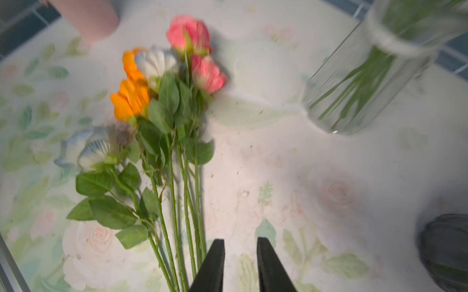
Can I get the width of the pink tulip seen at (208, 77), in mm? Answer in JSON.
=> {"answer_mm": 43}
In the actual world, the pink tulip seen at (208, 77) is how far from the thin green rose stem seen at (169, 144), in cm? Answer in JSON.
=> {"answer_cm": 11.8}
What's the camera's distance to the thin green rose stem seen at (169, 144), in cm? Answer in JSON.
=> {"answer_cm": 26.3}
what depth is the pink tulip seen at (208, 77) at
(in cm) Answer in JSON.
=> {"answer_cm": 26.1}
